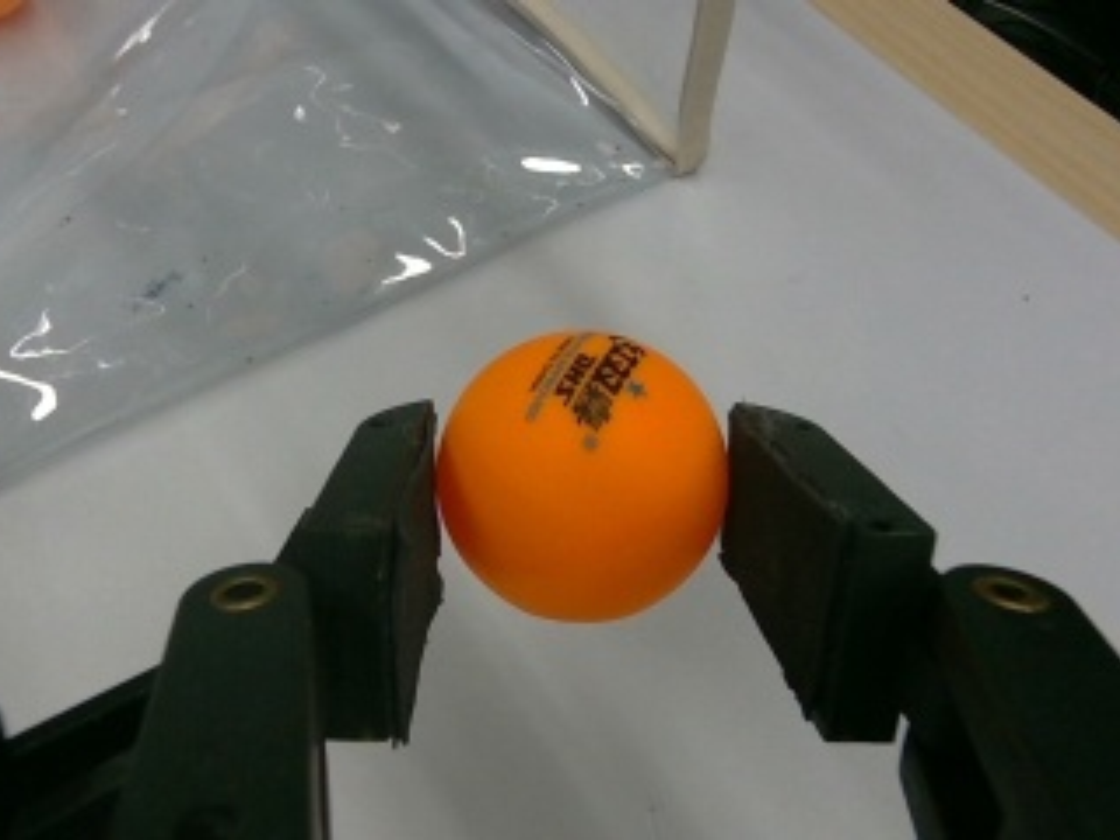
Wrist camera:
From the image, the width of the orange ball seen at x=579, y=481 is estimated at 34 millimeters.
The photo places the orange ball seen at x=579, y=481 at a depth of 79 millimeters.
